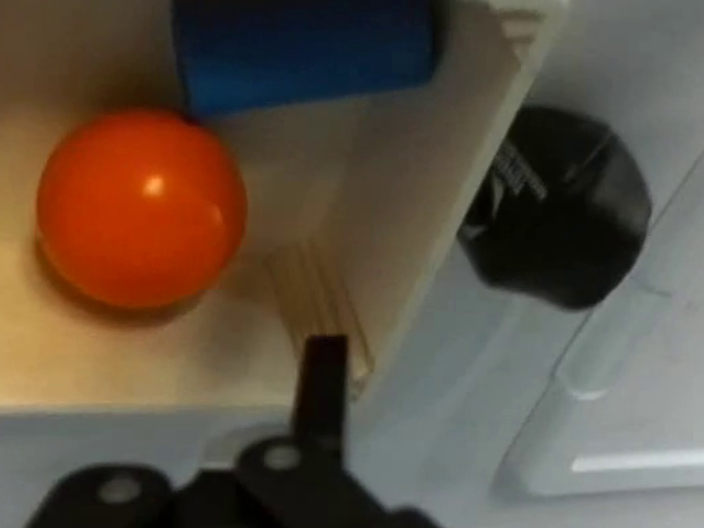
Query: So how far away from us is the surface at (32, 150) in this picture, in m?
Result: Around 0.254 meters.
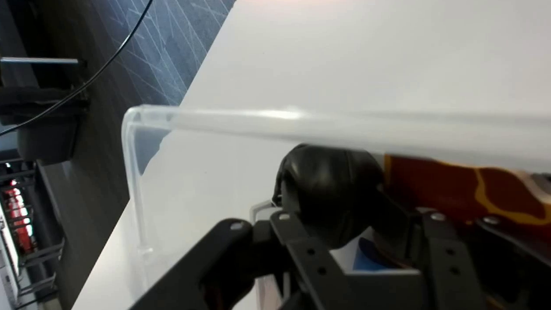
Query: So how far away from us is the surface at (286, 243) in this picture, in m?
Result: Around 0.104 meters.
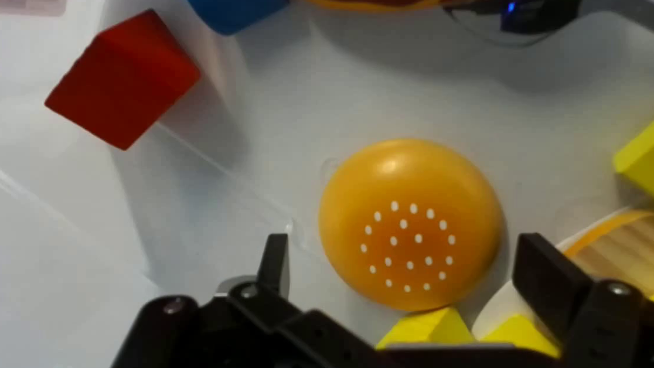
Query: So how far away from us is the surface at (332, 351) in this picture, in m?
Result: Around 0.085 meters.
